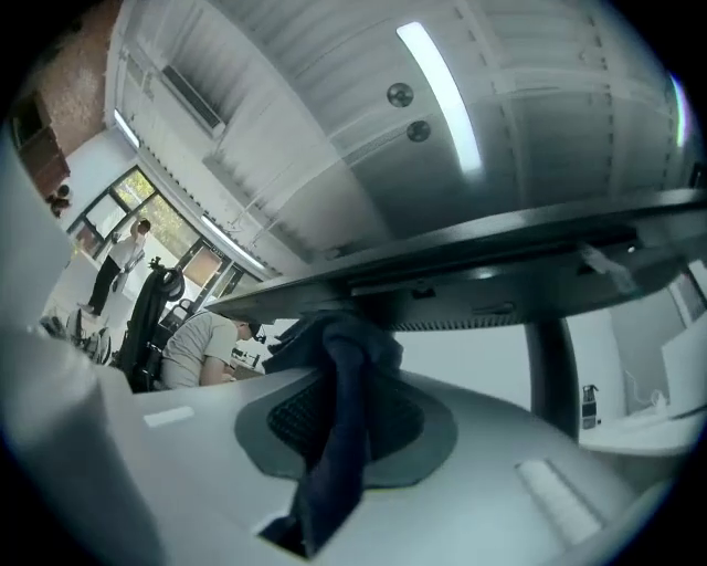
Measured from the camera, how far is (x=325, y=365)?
0.097 metres

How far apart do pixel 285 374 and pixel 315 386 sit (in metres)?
0.017

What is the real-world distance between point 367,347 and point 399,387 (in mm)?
36

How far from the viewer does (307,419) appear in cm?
6.8

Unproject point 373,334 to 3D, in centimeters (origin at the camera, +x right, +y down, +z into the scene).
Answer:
(1.3, 3.6, 10.6)

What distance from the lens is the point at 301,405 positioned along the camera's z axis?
6.3 cm

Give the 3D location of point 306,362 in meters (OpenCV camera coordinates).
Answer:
(-0.032, 0.056, 0.104)

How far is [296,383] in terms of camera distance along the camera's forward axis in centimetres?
6.8

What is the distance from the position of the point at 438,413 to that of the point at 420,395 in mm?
14

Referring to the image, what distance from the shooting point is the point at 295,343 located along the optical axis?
0.108 meters

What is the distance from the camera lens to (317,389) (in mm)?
75

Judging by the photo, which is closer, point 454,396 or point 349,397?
point 454,396

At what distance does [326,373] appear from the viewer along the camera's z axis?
8.6 cm

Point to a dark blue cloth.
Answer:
(337, 431)

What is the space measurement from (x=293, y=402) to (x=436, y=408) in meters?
0.057

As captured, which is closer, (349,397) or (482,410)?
(482,410)

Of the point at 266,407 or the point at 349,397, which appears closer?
the point at 266,407

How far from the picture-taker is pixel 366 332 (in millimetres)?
105
